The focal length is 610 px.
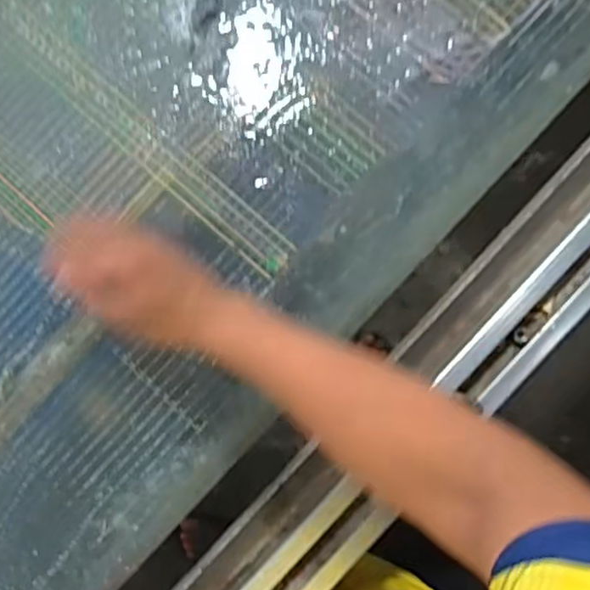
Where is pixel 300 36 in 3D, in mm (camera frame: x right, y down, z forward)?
(-3, -226, 585)

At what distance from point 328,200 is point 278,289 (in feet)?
0.297

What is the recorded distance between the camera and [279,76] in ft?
1.890

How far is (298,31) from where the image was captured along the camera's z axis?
0.586 meters

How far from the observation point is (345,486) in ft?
1.614

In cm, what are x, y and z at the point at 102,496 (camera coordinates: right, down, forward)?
(-16.8, 17.6, 49.7)

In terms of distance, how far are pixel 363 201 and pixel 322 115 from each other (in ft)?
0.284

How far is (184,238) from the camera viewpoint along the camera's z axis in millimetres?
540

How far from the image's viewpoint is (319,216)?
0.562 m

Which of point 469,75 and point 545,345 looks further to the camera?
point 469,75

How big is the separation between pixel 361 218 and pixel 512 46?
7.87 inches

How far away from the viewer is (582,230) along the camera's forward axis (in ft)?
1.848

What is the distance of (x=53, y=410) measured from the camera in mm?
501

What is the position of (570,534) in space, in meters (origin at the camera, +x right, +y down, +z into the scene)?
(0.119, 0.109, 0.297)

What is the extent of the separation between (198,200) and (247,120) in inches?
3.31

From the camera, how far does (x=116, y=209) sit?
21.16 inches

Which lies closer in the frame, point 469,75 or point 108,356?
point 108,356

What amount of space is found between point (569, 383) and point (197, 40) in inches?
46.32

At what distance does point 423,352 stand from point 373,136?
194 mm

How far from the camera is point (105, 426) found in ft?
1.660
